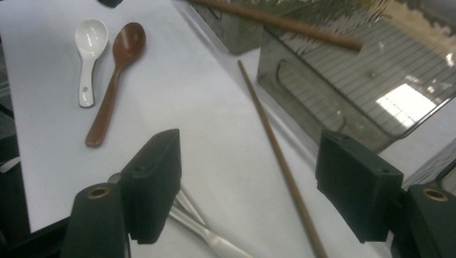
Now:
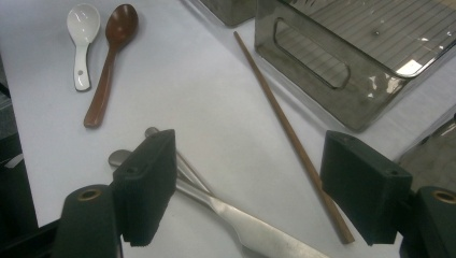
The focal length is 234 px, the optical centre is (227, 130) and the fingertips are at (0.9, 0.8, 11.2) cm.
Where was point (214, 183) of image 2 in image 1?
[210, 214]
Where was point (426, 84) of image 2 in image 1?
[413, 129]
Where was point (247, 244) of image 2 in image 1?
out of view
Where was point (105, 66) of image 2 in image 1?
[111, 84]
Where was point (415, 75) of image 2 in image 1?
[403, 134]
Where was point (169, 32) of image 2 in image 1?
[175, 54]
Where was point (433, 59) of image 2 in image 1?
[420, 117]
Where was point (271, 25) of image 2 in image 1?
[275, 63]
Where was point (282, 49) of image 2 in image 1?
[283, 86]
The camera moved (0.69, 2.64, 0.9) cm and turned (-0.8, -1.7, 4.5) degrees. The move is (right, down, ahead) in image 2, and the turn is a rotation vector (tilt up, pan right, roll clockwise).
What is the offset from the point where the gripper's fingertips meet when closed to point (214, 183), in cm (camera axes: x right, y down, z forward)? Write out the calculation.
Same point in image 1: (210, 214)
Lens distortion: small
Corrected for the turn = (210, 214) rotated by (0.8, 1.7, -4.5) degrees = (223, 211)
Parallax in y = 211 - 183 = 28 px
Pixels from centre = 211 - 130 = 81 px
Depth = (focal length * move down - pixels from centre * move ahead) / parallax = (234 * 2.64 - 81 * 0.9) / 28 = (617.76 - 72.9) / 28 = 544.86 / 28 = 19.5 cm
Right of the camera = (x - centre x) * depth / focal length = (214 - 227) * 19.5 / 234 = -1.1 cm
Down from the camera = (y - centre y) * depth / focal length = (183 - 130) * 19.5 / 234 = 4.4 cm
Offset = (right, down, depth) - fingertips = (-1.1, 4.4, 19.5) - (0.9, 0.8, 11.2) = (-2.0, 3.6, 8.3) cm
Would closing now pinch that exact spot? no
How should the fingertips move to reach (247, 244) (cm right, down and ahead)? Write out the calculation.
Same point in image 1: out of view, so can't triangulate
Depth by eye: about 16.1 cm
Right of the camera = (x - centre x) * depth / focal length = (247 - 227) * 16.1 / 234 = 1.4 cm
Down from the camera = (y - centre y) * depth / focal length = (244 - 130) * 16.1 / 234 = 7.8 cm
Offset = (right, down, depth) - fingertips = (1.4, 7.8, 16.1) - (0.9, 0.8, 11.2) = (0.5, 7.0, 4.9) cm
Would closing now pinch that exact spot? no
